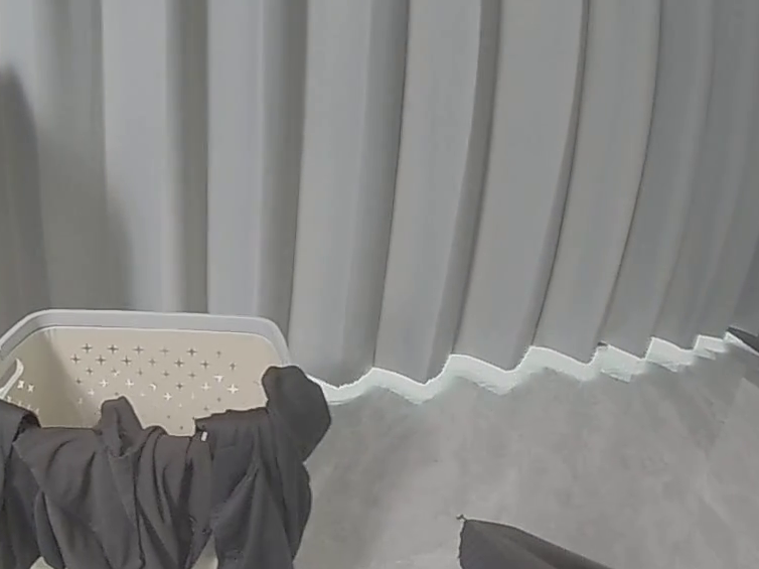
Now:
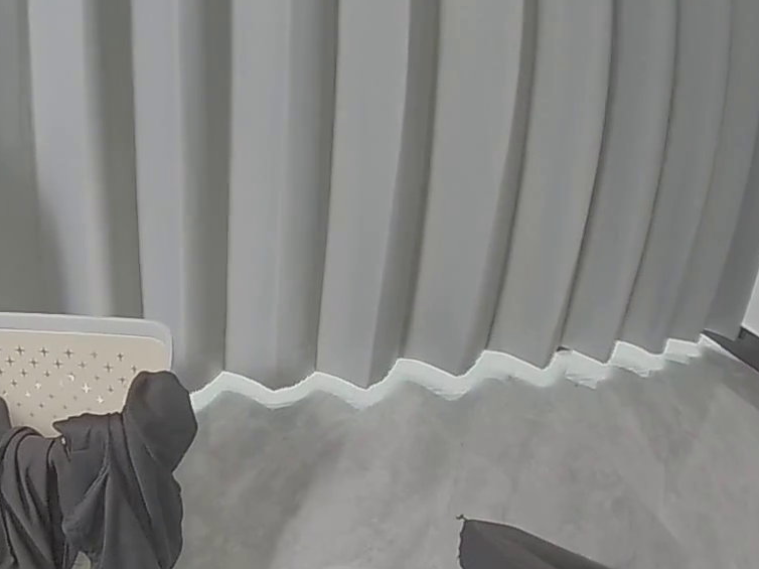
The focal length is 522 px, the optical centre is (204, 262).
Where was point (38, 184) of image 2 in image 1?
[106, 181]
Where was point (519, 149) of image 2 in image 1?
[571, 153]
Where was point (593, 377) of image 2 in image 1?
[629, 371]
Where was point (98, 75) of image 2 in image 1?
[177, 72]
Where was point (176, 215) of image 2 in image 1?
[251, 213]
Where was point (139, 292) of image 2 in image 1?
[205, 291]
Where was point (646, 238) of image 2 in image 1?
[681, 239]
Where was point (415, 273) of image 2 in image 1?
[470, 272]
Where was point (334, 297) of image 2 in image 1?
[396, 295]
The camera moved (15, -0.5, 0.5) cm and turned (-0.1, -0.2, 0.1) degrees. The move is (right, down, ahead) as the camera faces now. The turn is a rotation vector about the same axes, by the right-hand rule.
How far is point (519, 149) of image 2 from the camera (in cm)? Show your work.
Match in image 1: (571, 153)
Lens distortion: too large to triangulate
Depth ≈ 99.4 cm
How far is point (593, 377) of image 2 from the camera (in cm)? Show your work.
Match in image 1: (629, 371)
Lens distortion: too large to triangulate
Depth ≈ 114.5 cm
